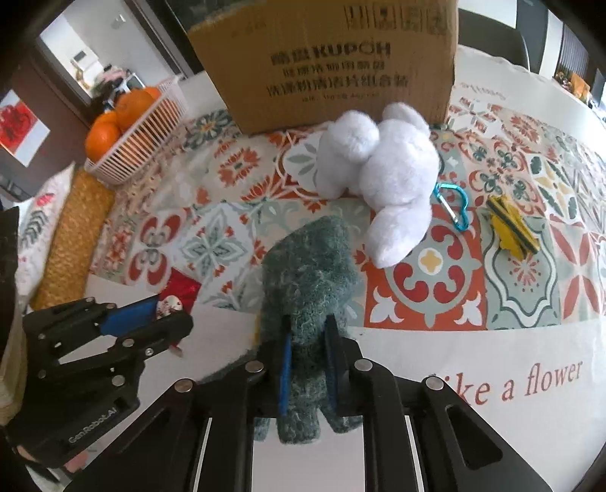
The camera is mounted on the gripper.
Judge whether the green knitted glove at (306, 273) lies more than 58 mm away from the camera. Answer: Yes
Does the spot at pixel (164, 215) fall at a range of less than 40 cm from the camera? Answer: Yes
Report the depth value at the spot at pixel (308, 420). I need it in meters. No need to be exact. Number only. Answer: 0.09
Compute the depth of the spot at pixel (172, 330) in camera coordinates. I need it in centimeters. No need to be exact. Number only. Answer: 12
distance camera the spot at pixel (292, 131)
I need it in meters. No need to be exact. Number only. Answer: 0.23
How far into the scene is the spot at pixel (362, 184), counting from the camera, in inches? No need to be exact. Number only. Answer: 6
